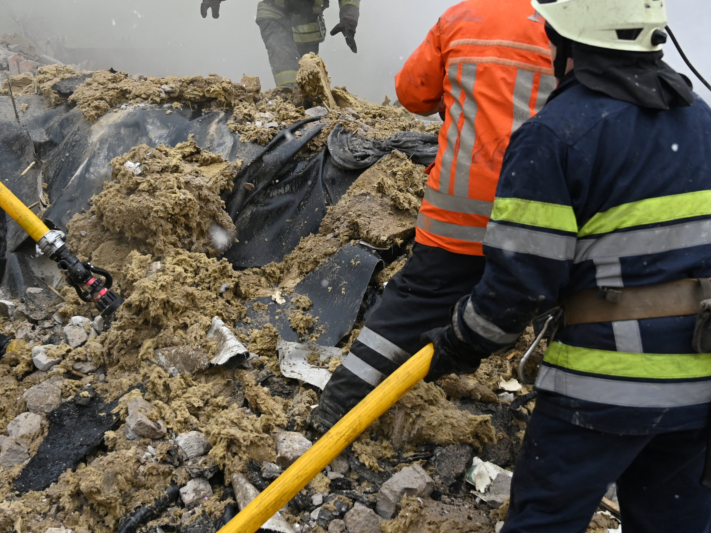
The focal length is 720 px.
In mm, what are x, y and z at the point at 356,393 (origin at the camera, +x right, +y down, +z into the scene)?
(1, 477, 2806)

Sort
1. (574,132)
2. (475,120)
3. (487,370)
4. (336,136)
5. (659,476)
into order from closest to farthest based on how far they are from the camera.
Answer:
(574,132) < (659,476) < (475,120) < (487,370) < (336,136)

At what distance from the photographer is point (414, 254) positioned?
2.71m

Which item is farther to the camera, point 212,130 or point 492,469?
point 212,130

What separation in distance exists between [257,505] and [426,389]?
1177 millimetres

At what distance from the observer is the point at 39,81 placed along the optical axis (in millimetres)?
5011

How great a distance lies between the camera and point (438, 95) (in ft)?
9.04

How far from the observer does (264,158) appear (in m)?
4.06

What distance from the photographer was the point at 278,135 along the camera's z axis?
415cm

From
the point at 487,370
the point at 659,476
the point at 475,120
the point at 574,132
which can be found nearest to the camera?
the point at 574,132

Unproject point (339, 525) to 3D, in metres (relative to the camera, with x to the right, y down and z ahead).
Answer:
(-0.06, 0.87, 2.52)

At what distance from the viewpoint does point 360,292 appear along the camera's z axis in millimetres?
3437

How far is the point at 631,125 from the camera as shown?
65.8 inches

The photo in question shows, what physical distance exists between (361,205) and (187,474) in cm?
166

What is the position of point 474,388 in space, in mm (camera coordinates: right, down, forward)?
(493, 501, 3089)

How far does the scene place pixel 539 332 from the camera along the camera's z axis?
219 centimetres

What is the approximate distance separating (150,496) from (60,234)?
120cm

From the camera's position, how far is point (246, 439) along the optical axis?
2.67 metres

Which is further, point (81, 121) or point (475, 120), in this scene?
point (81, 121)

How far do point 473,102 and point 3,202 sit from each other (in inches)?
77.5

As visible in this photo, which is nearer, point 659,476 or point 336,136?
point 659,476

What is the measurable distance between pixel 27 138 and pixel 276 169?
181 cm

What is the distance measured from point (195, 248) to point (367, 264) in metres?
0.94
